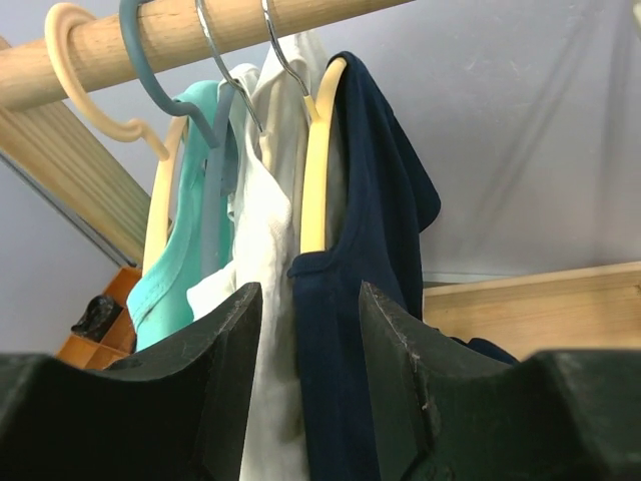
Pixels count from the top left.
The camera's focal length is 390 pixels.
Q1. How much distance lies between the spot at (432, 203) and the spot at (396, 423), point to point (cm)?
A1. Best guess: 50.4 centimetres.

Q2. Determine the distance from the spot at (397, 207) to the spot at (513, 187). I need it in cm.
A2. It's about 20.8 centimetres.

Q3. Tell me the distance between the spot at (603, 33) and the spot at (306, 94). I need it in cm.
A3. Approximately 32.7 centimetres.

